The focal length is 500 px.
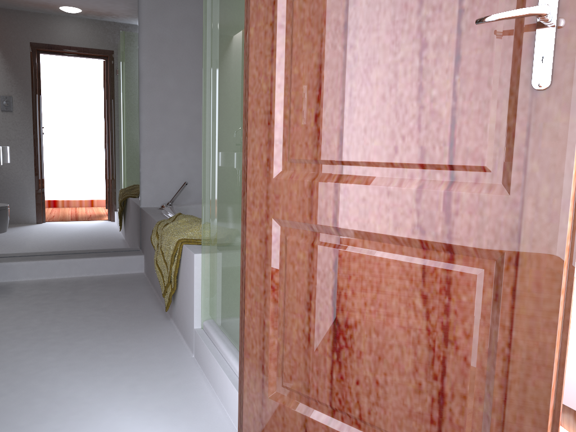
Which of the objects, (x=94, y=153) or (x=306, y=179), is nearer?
(x=306, y=179)

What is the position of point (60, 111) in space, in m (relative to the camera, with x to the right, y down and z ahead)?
(-1.55, -0.71, 3.39)

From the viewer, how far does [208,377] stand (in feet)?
6.30

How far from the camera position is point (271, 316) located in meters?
1.15

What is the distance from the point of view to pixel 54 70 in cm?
335

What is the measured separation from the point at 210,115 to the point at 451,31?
1.34m

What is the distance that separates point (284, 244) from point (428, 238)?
0.35 meters

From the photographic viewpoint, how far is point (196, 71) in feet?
12.3

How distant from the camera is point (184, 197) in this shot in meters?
3.83

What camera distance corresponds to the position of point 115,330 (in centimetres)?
244

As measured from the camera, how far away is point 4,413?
1654 millimetres

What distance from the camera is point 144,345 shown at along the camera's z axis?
226cm

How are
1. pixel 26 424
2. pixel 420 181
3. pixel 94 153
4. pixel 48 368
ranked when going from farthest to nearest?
pixel 94 153
pixel 48 368
pixel 26 424
pixel 420 181

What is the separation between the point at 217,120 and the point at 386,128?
114 cm

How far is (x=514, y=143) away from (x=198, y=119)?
10.7ft

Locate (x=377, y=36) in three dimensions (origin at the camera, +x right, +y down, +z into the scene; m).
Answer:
(0.16, -0.33, 0.91)

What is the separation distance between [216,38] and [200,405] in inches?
53.4

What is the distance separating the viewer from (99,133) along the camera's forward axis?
11.5 feet

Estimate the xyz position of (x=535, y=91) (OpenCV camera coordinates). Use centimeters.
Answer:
(37, -19, 74)

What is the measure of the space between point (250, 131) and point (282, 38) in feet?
0.71

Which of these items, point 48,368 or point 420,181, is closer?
point 420,181

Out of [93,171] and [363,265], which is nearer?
[363,265]

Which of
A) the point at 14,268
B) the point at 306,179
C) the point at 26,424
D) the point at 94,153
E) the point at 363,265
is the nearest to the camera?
the point at 363,265
